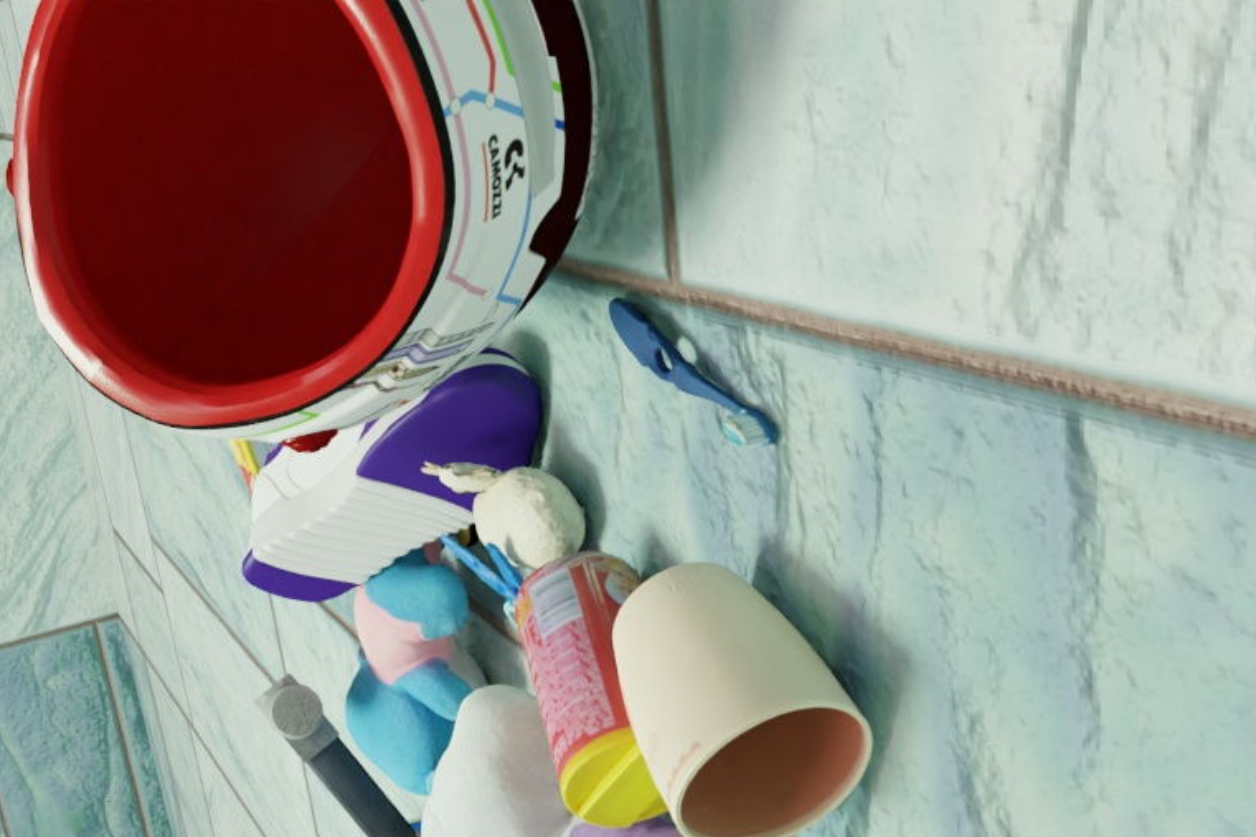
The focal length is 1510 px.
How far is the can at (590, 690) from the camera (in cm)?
72.3
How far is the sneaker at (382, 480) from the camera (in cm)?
89.6
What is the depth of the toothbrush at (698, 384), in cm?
65.7
